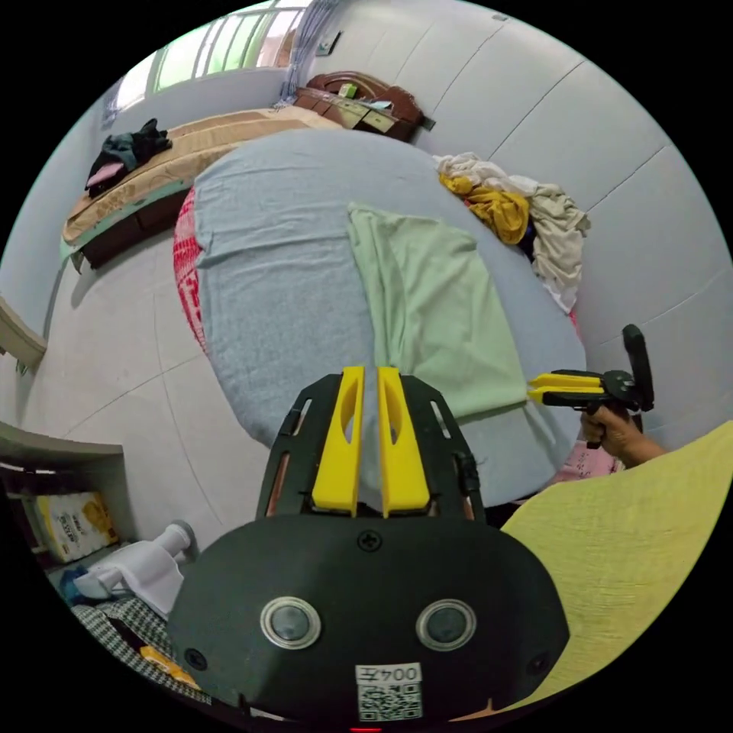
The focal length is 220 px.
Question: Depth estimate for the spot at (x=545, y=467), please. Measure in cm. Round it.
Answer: 34

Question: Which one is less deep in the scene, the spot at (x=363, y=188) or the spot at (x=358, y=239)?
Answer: spot at (x=358, y=239)

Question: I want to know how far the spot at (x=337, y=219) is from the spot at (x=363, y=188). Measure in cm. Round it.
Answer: 18

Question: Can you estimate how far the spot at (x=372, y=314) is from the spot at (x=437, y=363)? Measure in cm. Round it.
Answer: 11

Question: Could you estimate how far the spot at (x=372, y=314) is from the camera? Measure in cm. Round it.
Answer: 27

